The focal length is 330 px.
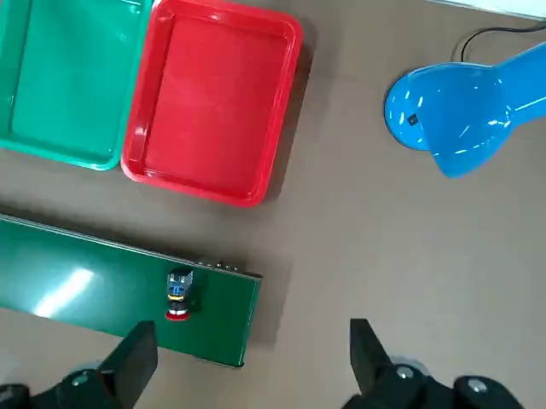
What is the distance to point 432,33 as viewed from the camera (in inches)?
22.17

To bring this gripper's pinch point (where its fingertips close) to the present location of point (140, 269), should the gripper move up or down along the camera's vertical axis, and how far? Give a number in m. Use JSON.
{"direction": "down", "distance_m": 0.052}

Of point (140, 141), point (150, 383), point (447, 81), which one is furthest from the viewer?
point (150, 383)

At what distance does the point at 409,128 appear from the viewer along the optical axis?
56.5 cm

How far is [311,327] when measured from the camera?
0.606 metres

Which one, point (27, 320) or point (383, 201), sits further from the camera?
point (27, 320)

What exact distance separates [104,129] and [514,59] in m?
0.609

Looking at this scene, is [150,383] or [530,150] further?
[150,383]

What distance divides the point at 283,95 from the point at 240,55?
0.115 metres

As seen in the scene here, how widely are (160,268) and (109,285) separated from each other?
9.4 centimetres

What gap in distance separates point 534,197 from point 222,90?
57.8 cm

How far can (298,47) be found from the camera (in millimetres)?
545

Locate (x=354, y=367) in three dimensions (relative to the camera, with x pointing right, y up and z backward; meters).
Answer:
(0.032, -0.065, -0.131)

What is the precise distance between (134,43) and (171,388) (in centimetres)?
64.8

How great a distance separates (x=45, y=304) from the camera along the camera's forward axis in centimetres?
56.2

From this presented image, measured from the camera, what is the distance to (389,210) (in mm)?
586

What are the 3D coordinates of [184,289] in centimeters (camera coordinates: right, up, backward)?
(-13.9, -13.0, -51.3)

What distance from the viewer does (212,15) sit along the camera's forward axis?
57.0 cm

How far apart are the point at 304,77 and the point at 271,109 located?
82 mm

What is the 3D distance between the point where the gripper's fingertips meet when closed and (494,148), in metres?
0.256

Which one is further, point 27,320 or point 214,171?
point 27,320

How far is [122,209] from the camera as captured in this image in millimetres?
613

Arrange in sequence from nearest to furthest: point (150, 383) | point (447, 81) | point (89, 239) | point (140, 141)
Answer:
point (447, 81) → point (89, 239) → point (140, 141) → point (150, 383)

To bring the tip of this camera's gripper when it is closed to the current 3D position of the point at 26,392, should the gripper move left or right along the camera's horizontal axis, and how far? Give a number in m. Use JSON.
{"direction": "left", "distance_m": 0.064}

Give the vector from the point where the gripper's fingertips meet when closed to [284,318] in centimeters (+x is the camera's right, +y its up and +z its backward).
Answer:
(2.8, -15.3, -45.3)

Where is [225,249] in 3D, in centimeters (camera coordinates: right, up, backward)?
(-8.9, -7.9, -60.7)

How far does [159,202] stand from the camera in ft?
1.996
